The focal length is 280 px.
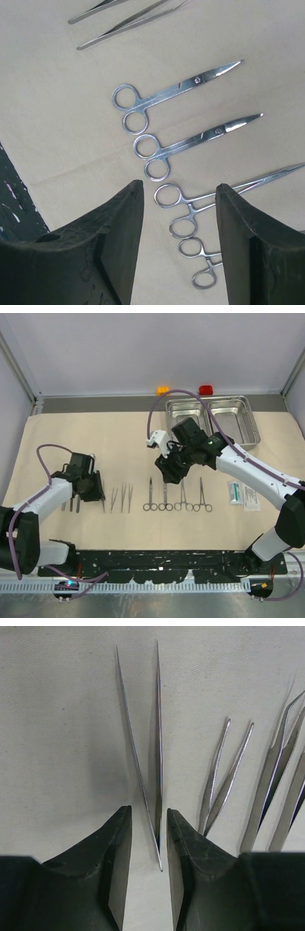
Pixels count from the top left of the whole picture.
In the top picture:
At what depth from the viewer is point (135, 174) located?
0.995 ft

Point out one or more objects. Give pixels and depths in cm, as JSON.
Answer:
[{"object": "clamps", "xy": [190, 203], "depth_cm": 29.6}]

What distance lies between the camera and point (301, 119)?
0.254 meters

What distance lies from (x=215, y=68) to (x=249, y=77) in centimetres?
3.5

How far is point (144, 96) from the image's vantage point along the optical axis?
0.284 metres

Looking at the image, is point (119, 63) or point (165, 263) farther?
point (165, 263)

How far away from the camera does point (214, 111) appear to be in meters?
0.271

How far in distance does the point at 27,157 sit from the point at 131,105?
137mm

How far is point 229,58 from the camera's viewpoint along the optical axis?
10.16 inches

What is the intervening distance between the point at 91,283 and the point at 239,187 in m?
0.240

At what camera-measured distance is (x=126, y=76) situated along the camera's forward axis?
0.933ft

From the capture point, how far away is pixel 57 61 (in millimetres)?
297

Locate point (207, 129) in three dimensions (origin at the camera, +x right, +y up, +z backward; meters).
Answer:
(0.056, 0.023, -0.277)

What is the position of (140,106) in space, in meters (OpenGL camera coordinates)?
(-0.011, 0.047, -0.287)

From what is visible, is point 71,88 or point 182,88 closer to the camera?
point 182,88

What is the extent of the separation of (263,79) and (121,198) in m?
0.203

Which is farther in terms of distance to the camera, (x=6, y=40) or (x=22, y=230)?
(x=22, y=230)

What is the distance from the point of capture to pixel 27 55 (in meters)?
0.303
